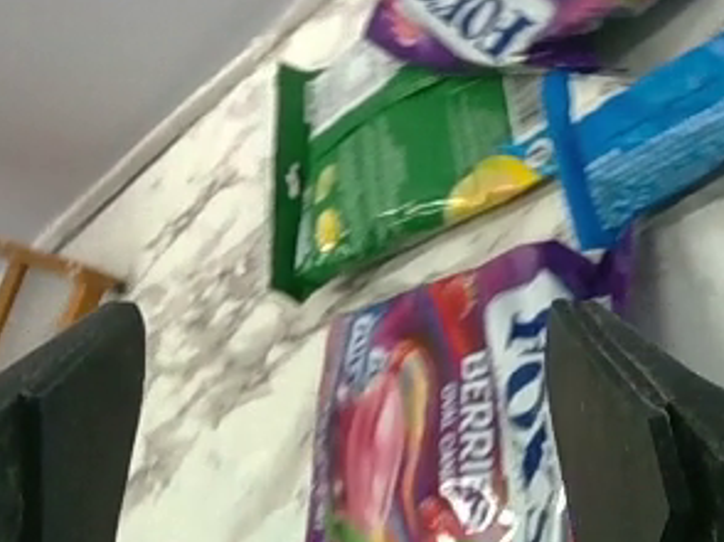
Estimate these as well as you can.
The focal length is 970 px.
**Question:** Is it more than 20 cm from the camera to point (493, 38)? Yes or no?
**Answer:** Yes.

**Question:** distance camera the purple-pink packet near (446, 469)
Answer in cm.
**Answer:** 30.2 cm.

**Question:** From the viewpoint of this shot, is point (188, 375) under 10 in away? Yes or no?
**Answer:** No.

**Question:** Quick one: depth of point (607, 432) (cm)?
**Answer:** Its depth is about 11.3 cm.

